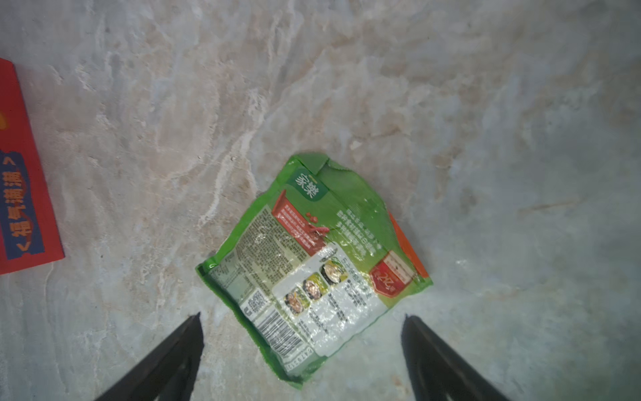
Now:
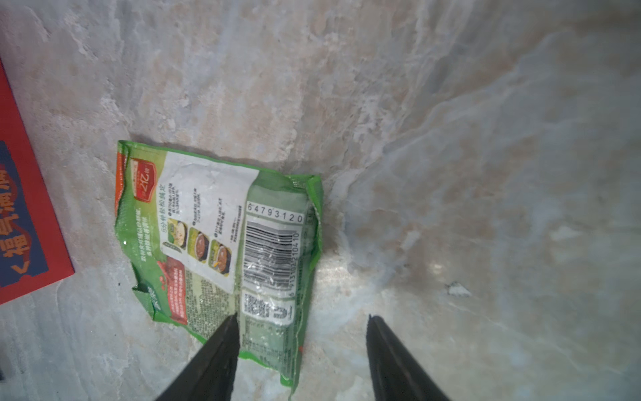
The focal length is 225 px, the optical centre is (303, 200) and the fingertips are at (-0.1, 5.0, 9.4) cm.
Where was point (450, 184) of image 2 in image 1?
[299, 130]
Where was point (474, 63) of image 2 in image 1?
[296, 66]
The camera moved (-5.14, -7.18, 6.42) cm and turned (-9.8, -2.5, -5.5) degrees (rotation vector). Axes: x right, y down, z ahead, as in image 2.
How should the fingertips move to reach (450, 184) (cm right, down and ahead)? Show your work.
In image 1: (299, 130)
Lens distortion: small
Without the rotation = (299, 130) rotated by (9.8, 2.5, 5.5) degrees = (318, 85)
Disparity in x = 318 - 450 = -132 px
Pixels from centre = 318 - 303 = 15 px
Depth = (focal length · move right - pixels from centre · move ahead) / disparity = (225 · (-5.14) - 15 · 6.42) / (-132) = (-1156.5 - 96.3) / (-132) = -1252.8 / (-132) = 9.5 cm
Right of the camera = (x - centre x) · depth / focal length = (450 - 303) · 9.5 / 225 = 6.2 cm
Down from the camera = (y - centre y) · depth / focal length = (184 - 200) · 9.5 / 225 = -0.7 cm
From the fingertips = (right, down, depth) - fingertips = (6.2, -0.7, 9.5) - (-0.1, 5.0, 9.4) = (6.3, -5.7, 0.1) cm
Between the fingers? no
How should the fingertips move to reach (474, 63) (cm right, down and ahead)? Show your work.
In image 1: (296, 66)
Lens distortion: small
Without the rotation = (296, 66) rotated by (9.8, 2.5, 5.5) degrees = (322, 8)
Disparity in x = 322 - 474 = -152 px
Pixels from centre = 322 - 303 = 19 px
Depth = (focal length · move right - pixels from centre · move ahead) / disparity = (225 · (-5.14) - 19 · 6.42) / (-152) = (-1156.5 - 121.98) / (-152) = -1278.48 / (-152) = 8.4 cm
Right of the camera ≈ 6.4 cm
Down from the camera ≈ -4.8 cm
From the fingertips = (right, down, depth) - fingertips = (6.4, -4.8, 8.4) - (-0.1, 5.0, 9.4) = (6.5, -9.8, -1.0) cm
Between the fingers? no
